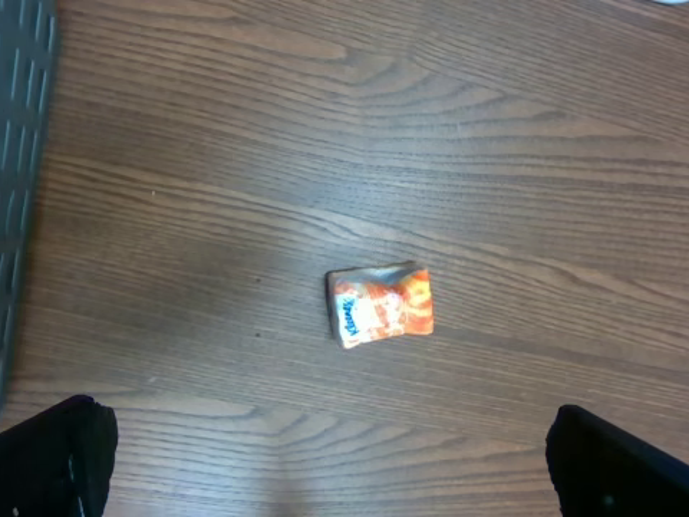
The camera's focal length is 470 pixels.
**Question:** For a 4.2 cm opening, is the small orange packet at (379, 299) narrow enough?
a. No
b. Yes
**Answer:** a.

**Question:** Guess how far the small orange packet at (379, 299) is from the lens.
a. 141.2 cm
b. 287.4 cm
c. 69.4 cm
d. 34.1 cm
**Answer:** d.

